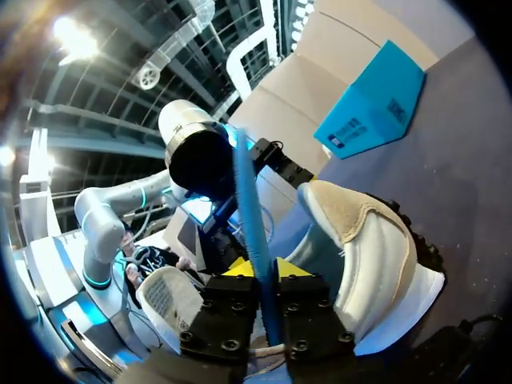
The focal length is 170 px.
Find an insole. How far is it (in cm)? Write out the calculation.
Position in the image: (250, 210)
Opposite edges: (245, 240), (265, 236)
Size in pixels = √((265 - 245)² + (240 - 236)²) = 20 px
Real size ≈ 1.2 cm
Depth = focal length · real size / size in pixels = 170 · 1.2 / 20 = 10.2 cm
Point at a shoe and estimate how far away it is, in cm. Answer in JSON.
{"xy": [369, 245], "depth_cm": 8.1}
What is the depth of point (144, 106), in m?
3.270
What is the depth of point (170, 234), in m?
2.479
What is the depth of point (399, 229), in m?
0.081
